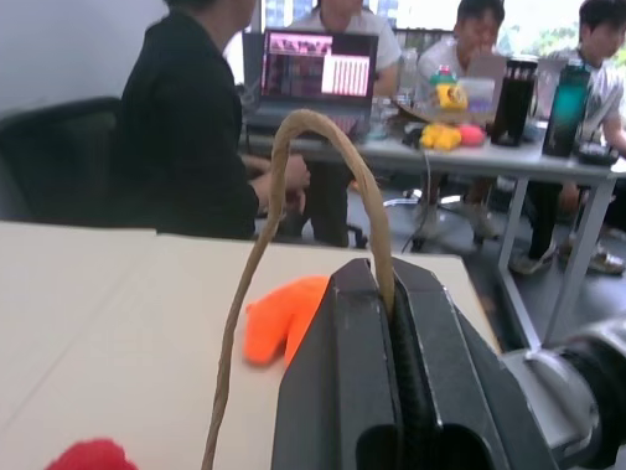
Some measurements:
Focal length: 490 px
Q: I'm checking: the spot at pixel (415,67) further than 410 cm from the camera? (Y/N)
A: N
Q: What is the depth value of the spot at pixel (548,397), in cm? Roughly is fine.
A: 25 cm
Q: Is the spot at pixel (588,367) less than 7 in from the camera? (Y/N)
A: N
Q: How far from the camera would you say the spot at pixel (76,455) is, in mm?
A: 300 mm
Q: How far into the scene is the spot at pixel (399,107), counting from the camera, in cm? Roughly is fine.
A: 135 cm
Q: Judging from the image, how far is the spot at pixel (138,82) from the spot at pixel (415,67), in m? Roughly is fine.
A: 1.07 m
